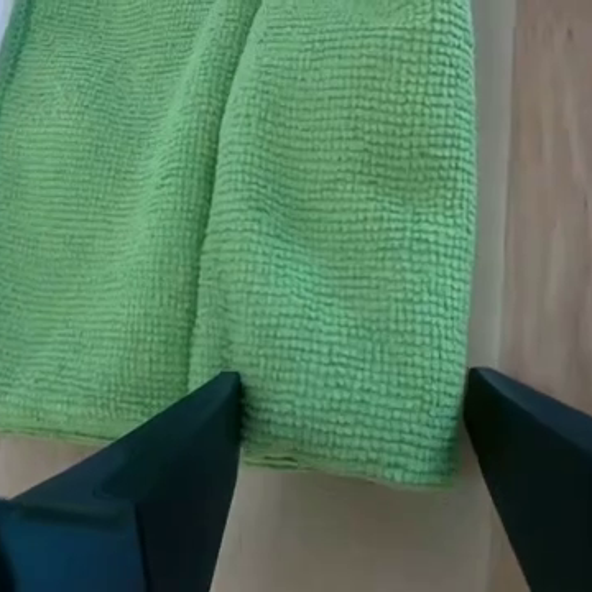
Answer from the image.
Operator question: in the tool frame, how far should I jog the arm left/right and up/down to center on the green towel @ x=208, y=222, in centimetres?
Go 3.1 centimetres left and 3.1 centimetres up.
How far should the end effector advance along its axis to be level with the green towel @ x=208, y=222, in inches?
Roughly 0.9 inches ahead of the tips.
